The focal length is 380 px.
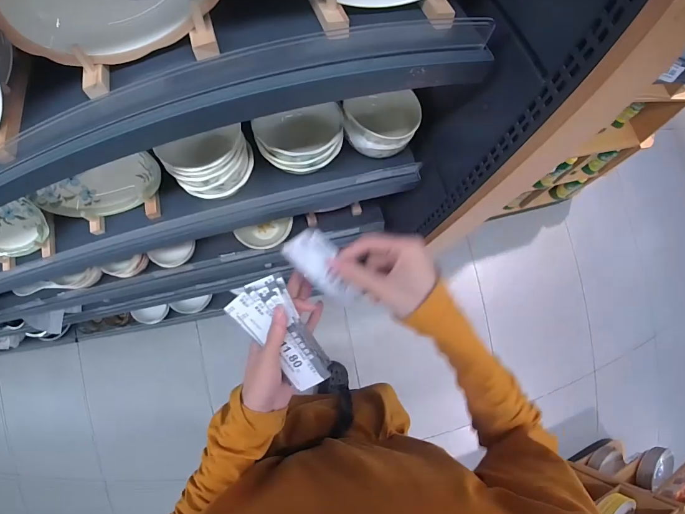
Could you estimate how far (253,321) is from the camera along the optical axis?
35.8 cm

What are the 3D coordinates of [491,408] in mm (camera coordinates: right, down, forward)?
(171, 159, 375)

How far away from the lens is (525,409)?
1.249 feet

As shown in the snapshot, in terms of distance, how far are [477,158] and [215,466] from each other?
0.48 m

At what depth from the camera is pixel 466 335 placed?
0.36 meters

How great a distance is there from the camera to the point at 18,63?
0.25 meters

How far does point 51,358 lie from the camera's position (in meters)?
1.31

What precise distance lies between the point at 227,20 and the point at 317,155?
23.6 centimetres

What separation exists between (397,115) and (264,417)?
45.8 centimetres

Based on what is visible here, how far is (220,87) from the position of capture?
0.28 metres

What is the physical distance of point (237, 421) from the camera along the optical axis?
1.154 feet

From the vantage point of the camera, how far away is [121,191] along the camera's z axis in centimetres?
52.0

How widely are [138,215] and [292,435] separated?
0.42 m

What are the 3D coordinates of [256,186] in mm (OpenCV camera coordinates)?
(-125, -105, 550)

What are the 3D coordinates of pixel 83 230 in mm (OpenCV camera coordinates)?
(-424, -48, 527)

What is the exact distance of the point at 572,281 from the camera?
5.393 ft
